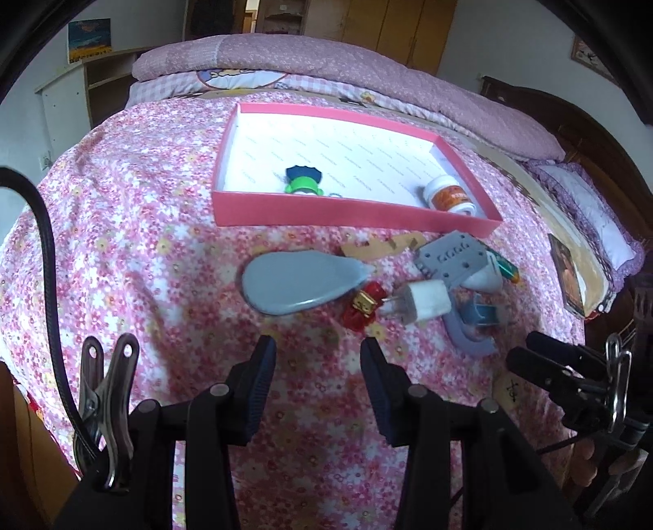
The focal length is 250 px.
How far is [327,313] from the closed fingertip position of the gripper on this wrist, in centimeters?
2.9

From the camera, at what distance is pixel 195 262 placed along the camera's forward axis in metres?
0.15

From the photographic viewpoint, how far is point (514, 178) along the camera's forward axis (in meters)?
0.54

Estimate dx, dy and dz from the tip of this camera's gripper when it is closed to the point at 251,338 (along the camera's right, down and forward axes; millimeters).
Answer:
(-37, 0, 8)

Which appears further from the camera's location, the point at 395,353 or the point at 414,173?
the point at 414,173

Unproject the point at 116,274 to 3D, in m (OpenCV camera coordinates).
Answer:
(-0.135, -0.003, 0.130)

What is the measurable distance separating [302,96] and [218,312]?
44.8 centimetres

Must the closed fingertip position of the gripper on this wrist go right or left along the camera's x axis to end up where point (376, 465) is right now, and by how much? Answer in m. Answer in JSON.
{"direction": "right", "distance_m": 0.035}

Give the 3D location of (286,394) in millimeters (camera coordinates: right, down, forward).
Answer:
(-16, 62, 123)

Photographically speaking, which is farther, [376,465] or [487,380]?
[487,380]

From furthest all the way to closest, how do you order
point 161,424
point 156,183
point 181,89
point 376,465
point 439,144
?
point 181,89 > point 439,144 > point 156,183 > point 376,465 > point 161,424

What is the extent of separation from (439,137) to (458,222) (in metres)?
0.18

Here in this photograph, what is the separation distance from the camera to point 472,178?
24.9cm

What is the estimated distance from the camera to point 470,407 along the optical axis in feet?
0.21

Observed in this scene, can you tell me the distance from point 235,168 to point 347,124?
164 mm

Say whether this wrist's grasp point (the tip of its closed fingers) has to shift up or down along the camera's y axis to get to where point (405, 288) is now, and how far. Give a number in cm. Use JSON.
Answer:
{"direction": "up", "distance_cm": 2.8}

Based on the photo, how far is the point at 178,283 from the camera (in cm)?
14.3

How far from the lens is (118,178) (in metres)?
0.17

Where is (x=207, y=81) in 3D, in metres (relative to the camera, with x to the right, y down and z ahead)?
(-0.318, -0.584, 0.514)

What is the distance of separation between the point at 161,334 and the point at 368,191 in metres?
0.21

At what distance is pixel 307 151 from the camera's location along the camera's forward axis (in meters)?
0.24

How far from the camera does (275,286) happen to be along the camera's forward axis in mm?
145

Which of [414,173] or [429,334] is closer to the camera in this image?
[429,334]

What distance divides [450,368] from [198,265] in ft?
0.61

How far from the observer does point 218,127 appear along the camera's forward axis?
248mm

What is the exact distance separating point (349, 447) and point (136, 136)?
1.434 ft

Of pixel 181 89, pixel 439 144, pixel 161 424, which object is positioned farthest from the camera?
pixel 181 89
